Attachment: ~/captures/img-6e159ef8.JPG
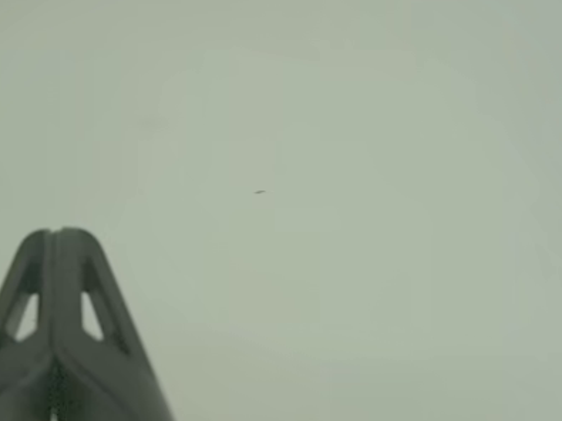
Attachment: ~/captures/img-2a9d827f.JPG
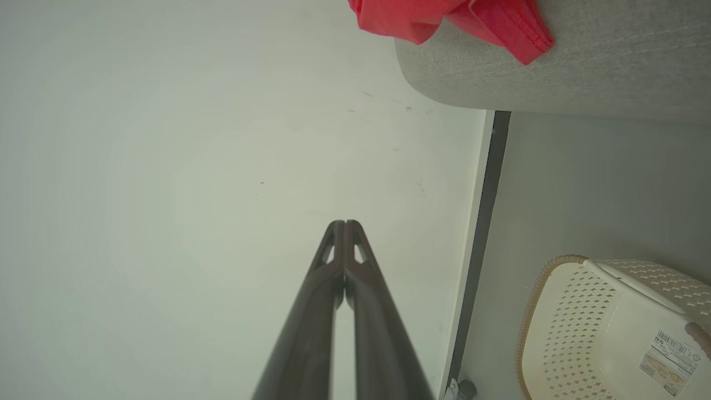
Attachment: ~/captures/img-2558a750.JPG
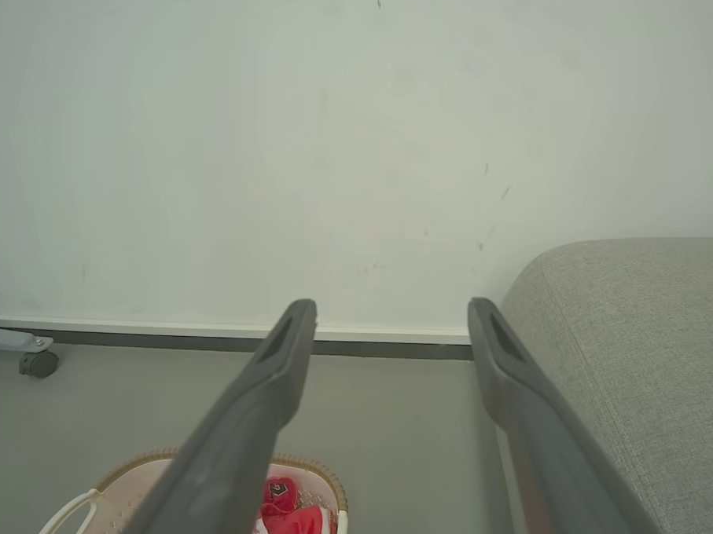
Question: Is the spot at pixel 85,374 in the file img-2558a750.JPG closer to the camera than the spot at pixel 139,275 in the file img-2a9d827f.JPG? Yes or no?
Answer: No

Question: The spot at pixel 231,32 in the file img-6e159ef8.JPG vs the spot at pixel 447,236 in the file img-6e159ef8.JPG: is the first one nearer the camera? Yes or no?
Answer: Yes

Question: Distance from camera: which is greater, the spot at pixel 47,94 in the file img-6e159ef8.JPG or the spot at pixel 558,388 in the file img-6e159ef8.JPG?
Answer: The spot at pixel 558,388 in the file img-6e159ef8.JPG

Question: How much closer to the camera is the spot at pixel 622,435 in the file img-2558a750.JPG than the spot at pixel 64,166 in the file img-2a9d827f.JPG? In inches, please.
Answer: 12.4 inches

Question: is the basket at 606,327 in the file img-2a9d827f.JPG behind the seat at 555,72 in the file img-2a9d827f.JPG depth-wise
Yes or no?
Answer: Yes

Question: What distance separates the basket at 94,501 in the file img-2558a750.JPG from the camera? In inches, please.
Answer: 16.8 inches

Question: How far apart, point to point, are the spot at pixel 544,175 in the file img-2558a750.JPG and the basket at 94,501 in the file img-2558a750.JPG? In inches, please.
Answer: 27.1 inches

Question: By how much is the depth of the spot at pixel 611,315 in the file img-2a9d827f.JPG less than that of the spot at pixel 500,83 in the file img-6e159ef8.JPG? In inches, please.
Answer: 9.9 inches

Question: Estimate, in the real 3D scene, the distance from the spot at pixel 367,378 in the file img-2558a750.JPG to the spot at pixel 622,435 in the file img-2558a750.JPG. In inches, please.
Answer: 20.5 inches

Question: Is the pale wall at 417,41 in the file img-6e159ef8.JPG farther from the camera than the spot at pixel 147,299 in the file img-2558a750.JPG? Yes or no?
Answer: No

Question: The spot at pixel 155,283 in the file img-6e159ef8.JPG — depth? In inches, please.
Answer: 28.5 inches

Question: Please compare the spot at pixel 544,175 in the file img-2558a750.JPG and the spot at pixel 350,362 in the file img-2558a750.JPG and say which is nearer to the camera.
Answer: The spot at pixel 544,175 in the file img-2558a750.JPG

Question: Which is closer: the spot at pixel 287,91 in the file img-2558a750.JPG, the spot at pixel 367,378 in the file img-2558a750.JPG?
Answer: The spot at pixel 287,91 in the file img-2558a750.JPG

